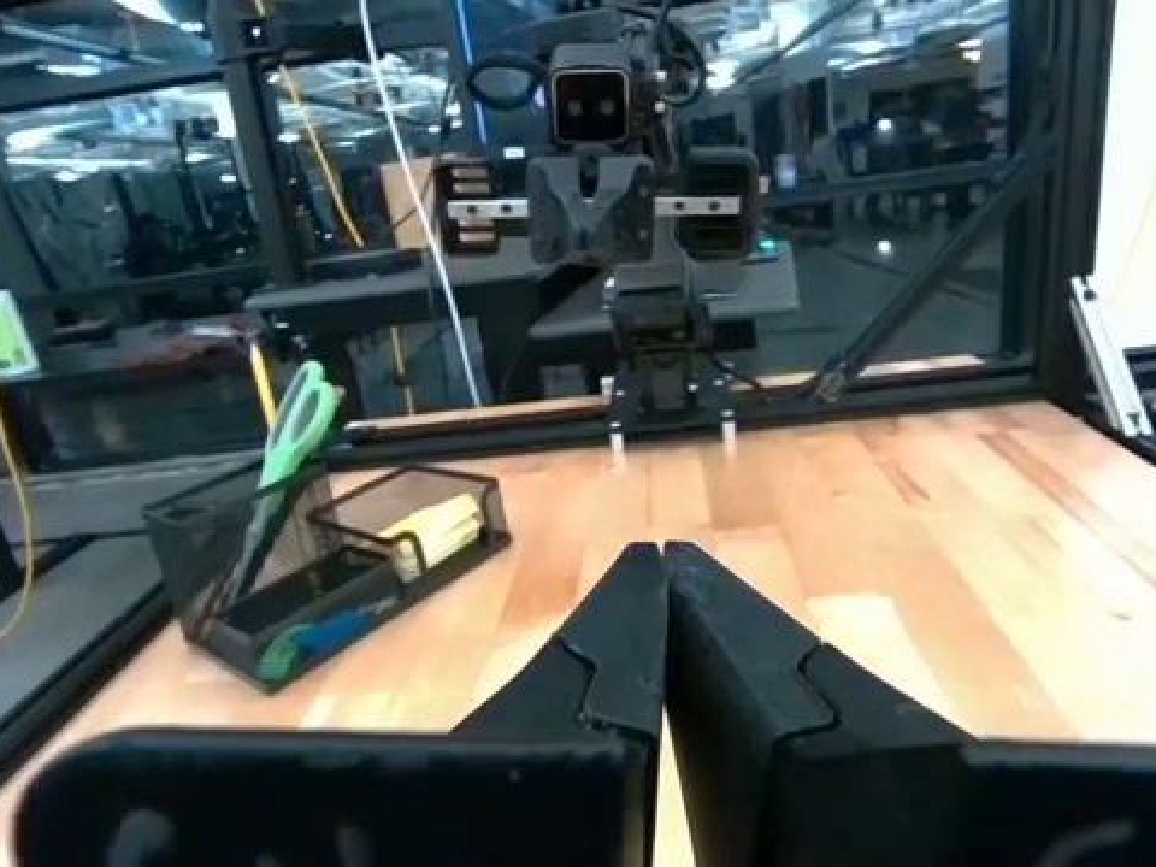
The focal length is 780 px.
> To place the green scissors at [307, 410] at the organizer at [350, 567], would a person move it down or up in the picture? Return JSON.
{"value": "down"}
> which direction does the green scissors at [307, 410] have to move sideways to be centered in the pic? Return JSON.
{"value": "right"}
> Quick check: is the organizer at [350, 567] less than 20 centimetres wide? Return JSON.
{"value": true}
> Right or left: which way would the organizer at [350, 567] need to move to be horizontally centred in the frame? Return JSON.
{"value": "right"}
